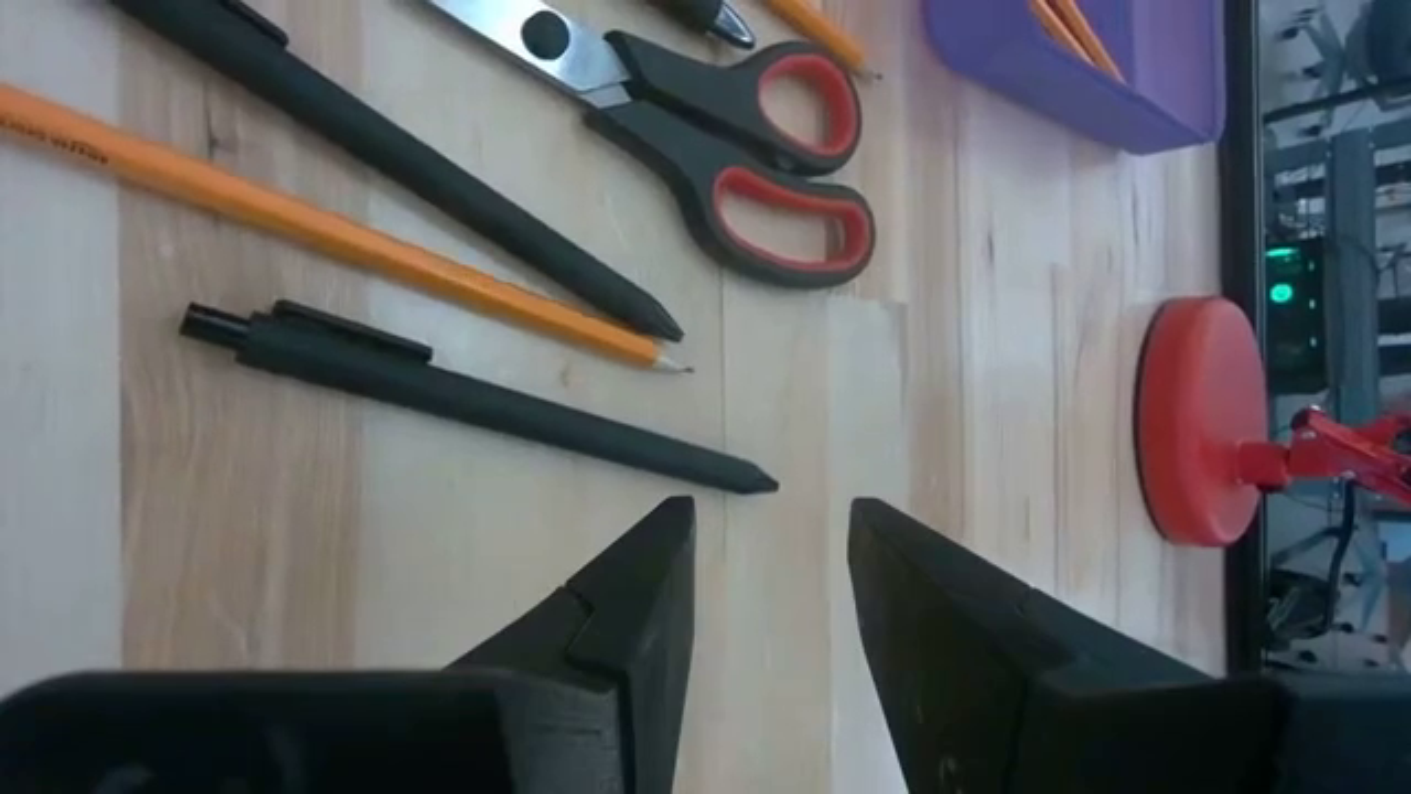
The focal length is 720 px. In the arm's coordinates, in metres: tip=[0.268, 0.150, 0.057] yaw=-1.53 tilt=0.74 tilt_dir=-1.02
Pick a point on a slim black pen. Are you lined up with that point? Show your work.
Slim black pen: at (477, 398)
Going straight down, the gripper lands at: (553, 474)
Offset right in the image: about -0.020 m
Offset up in the image: about 0.018 m
Image right, in the arm's axes = (cos(yaw), sin(yaw)) = (cos(-1.53), sin(-1.53)) = (0.041, -0.999)
Image up, in the arm's axes = (-sin(yaw), cos(yaw)) = (0.999, 0.041)
Move = offset right * image right + offset up * image up = -0.020 * (0.041, -0.999) + 0.018 * (0.999, 0.041) = (0.017, 0.021) m
Goal = tip + move = (0.268, 0.150) + (0.017, 0.021) = (0.285, 0.171) m
Length of the move = sqrt(0.017^2 + 0.021^2) = 0.027 m
Lined up (within 0.02 m)? 0.027 >= 0.02, so no
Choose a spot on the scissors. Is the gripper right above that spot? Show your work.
Scissors: at (728, 153)
Going straight down, the gripper lands at: (553, 474)
Offset right in the image: about 0.048 m
Offset up in the image: about 0.084 m
Image right, in the arm's axes = (cos(yaw), sin(yaw)) = (cos(-1.53), sin(-1.53)) = (0.041, -0.999)
Image up, in the arm's axes = (-sin(yaw), cos(yaw)) = (0.999, 0.041)
Move = offset right * image right + offset up * image up = 0.048 * (0.041, -0.999) + 0.084 * (0.999, 0.041) = (0.086, -0.045) m
Goal = tip + move = (0.268, 0.150) + (0.086, -0.045) = (0.354, 0.105) m
Length of the move = sqrt(0.086^2 + (-0.045)^2) = 0.097 m
Lined up (within 0.02 m)? 0.097 >= 0.02, so no
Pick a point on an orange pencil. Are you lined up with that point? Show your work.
Orange pencil: at (331, 221)
Going straight down, the gripper lands at: (553, 474)
Offset right in the image: about -0.048 m
Offset up in the image: about 0.052 m
Image right, in the arm's axes = (cos(yaw), sin(yaw)) = (cos(-1.53), sin(-1.53)) = (0.041, -0.999)
Image up, in the arm's axes = (-sin(yaw), cos(yaw)) = (0.999, 0.041)
Move = offset right * image right + offset up * image up = -0.048 * (0.041, -0.999) + 0.052 * (0.999, 0.041) = (0.050, 0.050) m
Goal = tip + move = (0.268, 0.150) + (0.050, 0.050) = (0.318, 0.200) m
Length of the move = sqrt(0.050^2 + 0.050^2) = 0.071 m
Lined up (within 0.02 m)? 0.071 >= 0.02, so no
